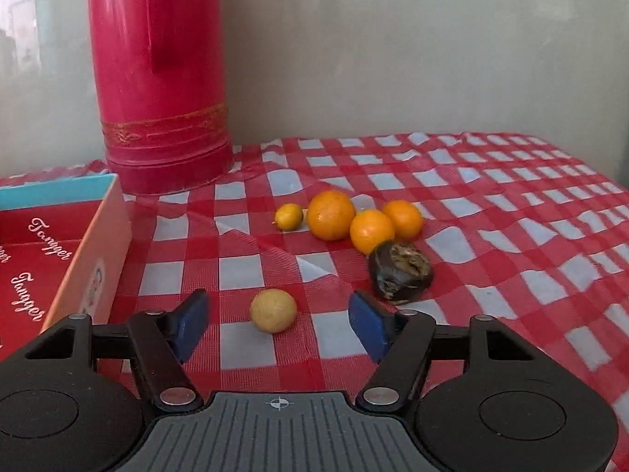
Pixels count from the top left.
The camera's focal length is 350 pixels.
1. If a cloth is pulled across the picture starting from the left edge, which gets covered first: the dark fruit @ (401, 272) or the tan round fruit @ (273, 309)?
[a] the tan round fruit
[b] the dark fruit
a
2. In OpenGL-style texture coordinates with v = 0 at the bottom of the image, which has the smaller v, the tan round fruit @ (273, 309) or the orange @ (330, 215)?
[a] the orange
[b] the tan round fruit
b
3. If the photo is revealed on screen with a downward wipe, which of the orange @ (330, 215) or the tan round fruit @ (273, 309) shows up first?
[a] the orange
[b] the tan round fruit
a
